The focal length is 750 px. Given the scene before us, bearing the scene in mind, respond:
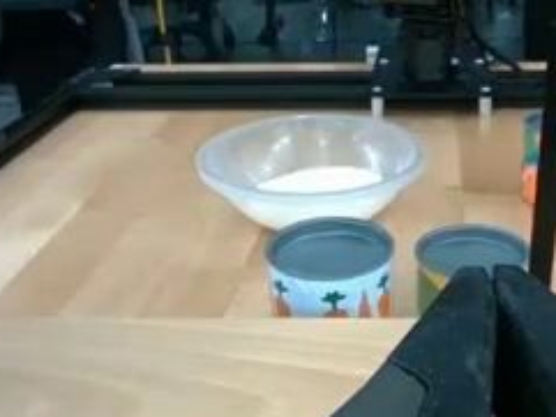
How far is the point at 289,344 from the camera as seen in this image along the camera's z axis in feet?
1.064

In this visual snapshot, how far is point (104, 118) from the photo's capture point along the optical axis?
77.9 cm

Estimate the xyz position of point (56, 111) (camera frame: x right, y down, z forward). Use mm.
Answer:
(-211, -96, 774)

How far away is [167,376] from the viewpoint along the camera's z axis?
315 millimetres

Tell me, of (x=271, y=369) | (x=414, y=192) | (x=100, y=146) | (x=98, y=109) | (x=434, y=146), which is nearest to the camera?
(x=271, y=369)

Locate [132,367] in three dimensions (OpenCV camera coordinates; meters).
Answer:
(-0.057, 0.064, 0.322)

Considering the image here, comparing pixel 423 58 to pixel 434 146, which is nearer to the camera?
pixel 434 146

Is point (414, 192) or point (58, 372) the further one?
point (414, 192)

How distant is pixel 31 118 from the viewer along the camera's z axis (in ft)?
2.425

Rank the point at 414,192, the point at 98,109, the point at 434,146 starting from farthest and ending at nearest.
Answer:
1. the point at 98,109
2. the point at 434,146
3. the point at 414,192

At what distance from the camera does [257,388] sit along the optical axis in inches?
11.90

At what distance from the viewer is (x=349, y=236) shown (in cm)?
39.1

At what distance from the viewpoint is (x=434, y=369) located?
0.072 metres

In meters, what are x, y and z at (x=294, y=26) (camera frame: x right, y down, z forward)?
(0.086, -0.877, 3.589)

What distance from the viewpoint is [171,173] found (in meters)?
0.632

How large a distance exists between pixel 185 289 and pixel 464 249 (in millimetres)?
168

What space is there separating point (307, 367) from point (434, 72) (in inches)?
19.21

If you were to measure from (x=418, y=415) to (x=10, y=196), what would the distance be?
23.17 inches

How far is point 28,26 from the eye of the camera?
214.9cm

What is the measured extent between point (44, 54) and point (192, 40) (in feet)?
4.900

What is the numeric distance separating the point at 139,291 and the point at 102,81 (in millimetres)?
426

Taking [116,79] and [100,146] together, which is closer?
[100,146]

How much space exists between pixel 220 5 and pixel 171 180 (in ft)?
10.233
